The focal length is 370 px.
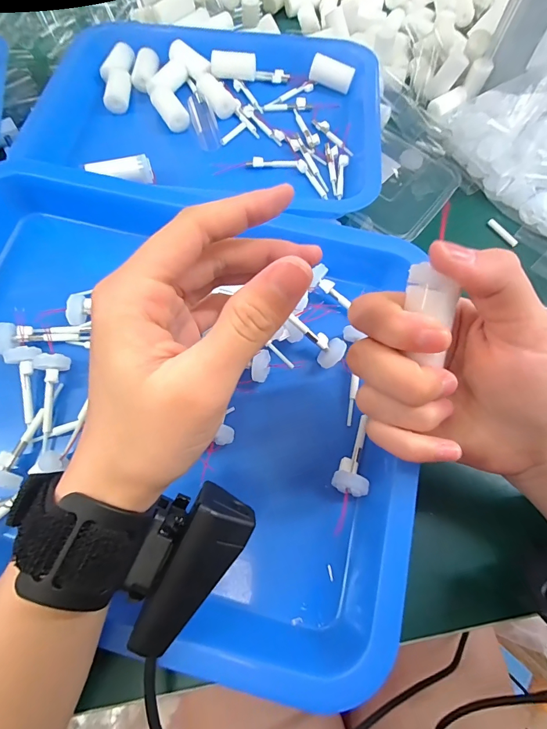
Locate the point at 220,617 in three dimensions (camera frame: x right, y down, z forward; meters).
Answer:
(-0.027, 0.132, 0.195)

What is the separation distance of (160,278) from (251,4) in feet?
1.475

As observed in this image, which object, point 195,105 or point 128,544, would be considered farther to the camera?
point 195,105

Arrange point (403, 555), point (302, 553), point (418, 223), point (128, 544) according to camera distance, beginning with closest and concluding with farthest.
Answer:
point (128, 544), point (403, 555), point (302, 553), point (418, 223)

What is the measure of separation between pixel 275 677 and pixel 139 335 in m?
0.170

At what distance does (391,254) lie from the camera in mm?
250

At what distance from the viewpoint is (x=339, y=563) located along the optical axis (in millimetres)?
212

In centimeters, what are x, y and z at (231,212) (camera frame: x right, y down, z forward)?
(-1.6, -5.7, 13.9)

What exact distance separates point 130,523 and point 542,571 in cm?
18.1

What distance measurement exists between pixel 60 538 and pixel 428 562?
199 millimetres

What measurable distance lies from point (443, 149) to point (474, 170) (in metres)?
0.037

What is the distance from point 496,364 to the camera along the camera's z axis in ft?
0.495

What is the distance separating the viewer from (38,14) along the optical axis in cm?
43.1

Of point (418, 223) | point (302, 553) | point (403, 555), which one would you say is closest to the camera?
point (403, 555)

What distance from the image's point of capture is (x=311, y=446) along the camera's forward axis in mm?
237

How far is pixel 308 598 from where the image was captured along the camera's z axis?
0.208 meters

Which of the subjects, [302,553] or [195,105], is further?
[195,105]

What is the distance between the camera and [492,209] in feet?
1.081

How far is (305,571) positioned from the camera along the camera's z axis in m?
0.213

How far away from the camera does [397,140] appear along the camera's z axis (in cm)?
35.7

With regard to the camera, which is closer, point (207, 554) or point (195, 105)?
point (207, 554)

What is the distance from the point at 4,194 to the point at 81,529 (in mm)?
256

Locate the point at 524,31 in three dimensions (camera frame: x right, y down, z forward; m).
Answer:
(0.230, -0.306, 0.342)
